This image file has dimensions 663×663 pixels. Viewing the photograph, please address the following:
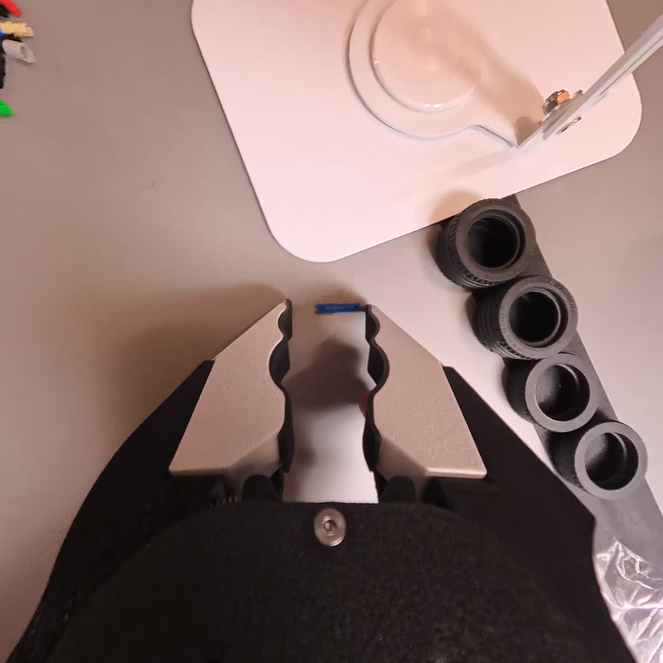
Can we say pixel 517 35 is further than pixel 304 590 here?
Yes

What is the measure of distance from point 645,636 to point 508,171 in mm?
269

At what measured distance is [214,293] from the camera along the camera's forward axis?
6.06 inches

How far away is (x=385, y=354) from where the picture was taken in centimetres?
9.8

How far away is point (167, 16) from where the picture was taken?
153 millimetres

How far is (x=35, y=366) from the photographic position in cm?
14.8

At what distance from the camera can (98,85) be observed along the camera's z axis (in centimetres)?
15.1

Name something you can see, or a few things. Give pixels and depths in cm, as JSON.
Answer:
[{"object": "small blue pin", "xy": [337, 308], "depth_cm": 15.4}]

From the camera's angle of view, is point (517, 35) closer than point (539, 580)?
No

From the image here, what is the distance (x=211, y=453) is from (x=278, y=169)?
147mm

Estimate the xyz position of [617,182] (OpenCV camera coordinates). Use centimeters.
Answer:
(16.9, -8.8, 16.5)

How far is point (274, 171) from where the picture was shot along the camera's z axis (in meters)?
0.15

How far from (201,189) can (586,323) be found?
0.766 feet

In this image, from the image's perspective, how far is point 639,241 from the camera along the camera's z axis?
0.17m

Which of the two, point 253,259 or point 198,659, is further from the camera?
point 253,259

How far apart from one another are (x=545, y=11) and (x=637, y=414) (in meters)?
0.24

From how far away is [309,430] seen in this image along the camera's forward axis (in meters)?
0.16

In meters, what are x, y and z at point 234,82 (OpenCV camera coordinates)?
(-0.053, -0.136, 0.152)
